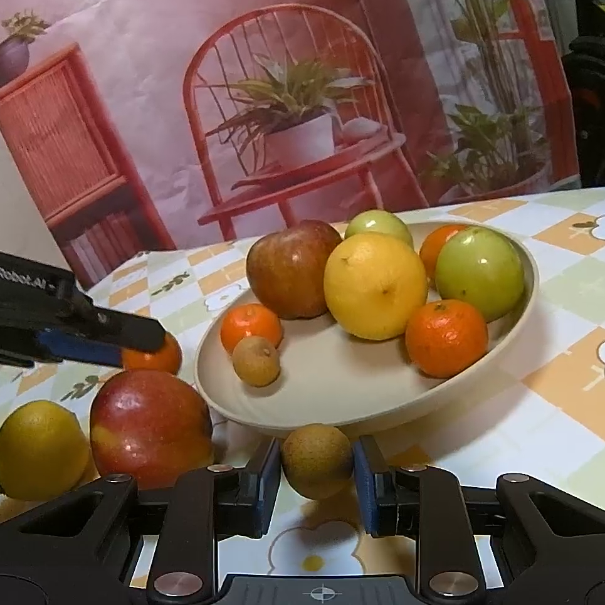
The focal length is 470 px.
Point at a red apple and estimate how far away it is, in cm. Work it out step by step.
Position in the image: (291, 269)
Edges: (280, 318), (299, 223)
Size in pixels = sqrt((299 - 280)^2 + (318 - 223)^2) = 97 px
Physical size ≈ 6.1 cm
Distance from the camera = focal length * physical size / size in pixels = 470 * 6.1 / 97 = 29.6 cm
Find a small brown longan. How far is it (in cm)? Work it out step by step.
Position in the image: (316, 460)
Edges: (312, 424), (324, 499)
Size in pixels = sqrt((324 - 312)^2 + (499 - 424)^2) = 76 px
Physical size ≈ 2.2 cm
Distance from the camera = focal length * physical size / size in pixels = 470 * 2.2 / 76 = 13.6 cm
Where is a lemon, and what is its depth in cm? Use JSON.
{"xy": [39, 456], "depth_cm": 21.8}
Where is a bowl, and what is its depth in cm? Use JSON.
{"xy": [464, 382], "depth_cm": 17.5}
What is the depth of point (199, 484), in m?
0.09
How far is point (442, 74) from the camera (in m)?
0.88
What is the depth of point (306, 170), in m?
0.90
